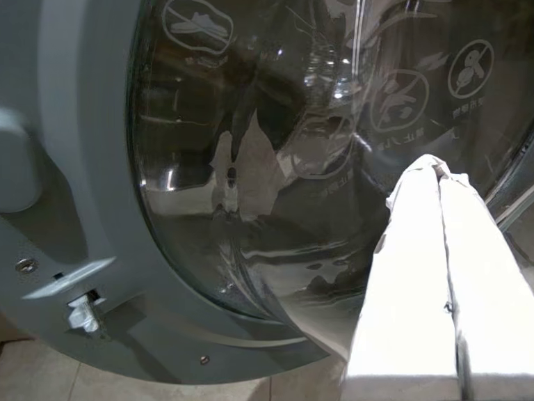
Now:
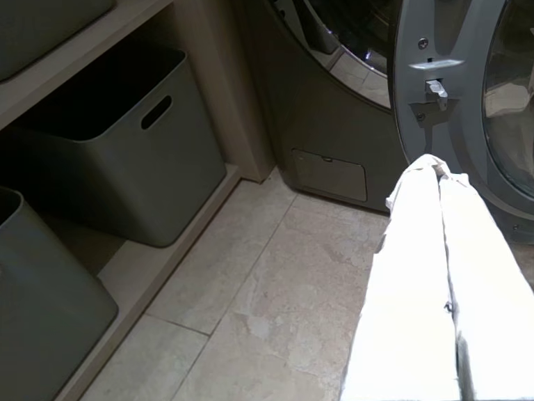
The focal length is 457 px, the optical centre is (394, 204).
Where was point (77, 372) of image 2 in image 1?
out of view
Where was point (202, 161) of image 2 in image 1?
out of view
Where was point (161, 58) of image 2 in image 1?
out of view
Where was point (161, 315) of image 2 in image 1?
out of view
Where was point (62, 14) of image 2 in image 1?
out of view
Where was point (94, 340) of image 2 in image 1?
out of view
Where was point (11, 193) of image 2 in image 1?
out of view
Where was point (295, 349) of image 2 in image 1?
out of view
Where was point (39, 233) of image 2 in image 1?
out of view
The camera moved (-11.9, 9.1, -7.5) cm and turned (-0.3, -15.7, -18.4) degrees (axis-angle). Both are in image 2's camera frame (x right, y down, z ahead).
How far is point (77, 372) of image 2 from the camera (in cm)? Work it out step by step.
Match in image 1: out of view, so can't triangulate
Depth by eye ≈ 78.6 cm
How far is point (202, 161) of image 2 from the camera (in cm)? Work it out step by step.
Match in image 1: out of view, so can't triangulate
Depth by eye ≈ 96.2 cm
